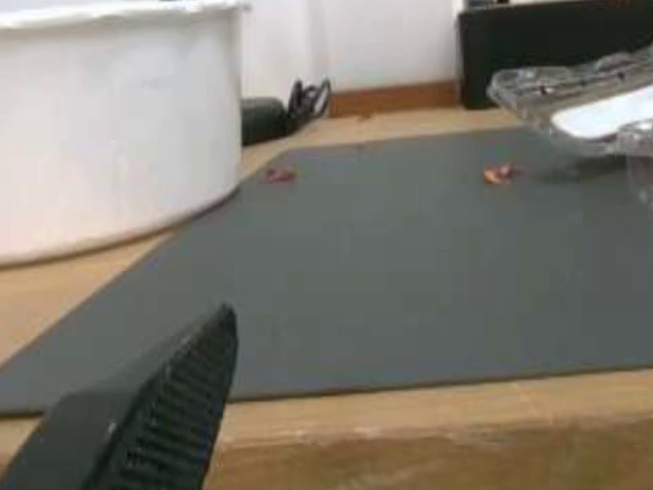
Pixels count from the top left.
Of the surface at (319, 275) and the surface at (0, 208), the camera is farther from the surface at (0, 208).
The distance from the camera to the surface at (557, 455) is 6.2 inches.
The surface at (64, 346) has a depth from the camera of 10.0 inches.
